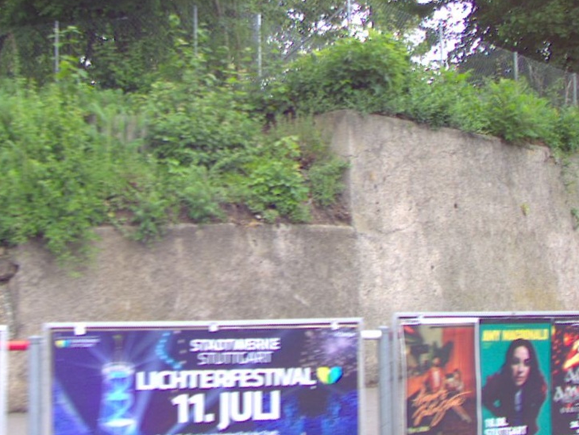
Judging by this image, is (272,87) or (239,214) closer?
(239,214)

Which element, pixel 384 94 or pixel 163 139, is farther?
pixel 384 94

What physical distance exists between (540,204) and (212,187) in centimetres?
725

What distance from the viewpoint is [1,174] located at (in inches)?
302

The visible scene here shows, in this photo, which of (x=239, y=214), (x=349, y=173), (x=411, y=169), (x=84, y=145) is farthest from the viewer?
(x=411, y=169)

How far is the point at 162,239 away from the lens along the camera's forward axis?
8.06 m

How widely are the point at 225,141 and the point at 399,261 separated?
2.79 m

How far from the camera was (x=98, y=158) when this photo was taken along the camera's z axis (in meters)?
7.97

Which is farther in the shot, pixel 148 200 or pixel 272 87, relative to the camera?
pixel 272 87

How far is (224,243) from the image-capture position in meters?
8.47

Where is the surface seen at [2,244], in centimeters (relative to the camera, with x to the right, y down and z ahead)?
(-288, 25, 761)

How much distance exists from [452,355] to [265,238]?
13.1ft

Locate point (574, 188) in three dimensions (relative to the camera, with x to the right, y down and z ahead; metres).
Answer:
(4.79, -0.46, 14.56)

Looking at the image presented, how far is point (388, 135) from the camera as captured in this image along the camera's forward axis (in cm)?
1078

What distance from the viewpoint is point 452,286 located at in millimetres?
11348

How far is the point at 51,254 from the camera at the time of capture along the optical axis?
7.56 meters

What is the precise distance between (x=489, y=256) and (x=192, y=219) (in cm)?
565

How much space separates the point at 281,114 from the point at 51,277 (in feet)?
15.2

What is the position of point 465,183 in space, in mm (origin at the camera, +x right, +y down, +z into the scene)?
(2495, -470, 12103)

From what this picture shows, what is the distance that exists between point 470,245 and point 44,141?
6.59 m

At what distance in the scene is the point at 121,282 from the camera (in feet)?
25.5

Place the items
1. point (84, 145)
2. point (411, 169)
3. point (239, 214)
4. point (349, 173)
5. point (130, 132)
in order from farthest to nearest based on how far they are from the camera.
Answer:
point (411, 169) > point (349, 173) > point (130, 132) > point (239, 214) > point (84, 145)

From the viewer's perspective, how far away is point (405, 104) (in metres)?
11.3
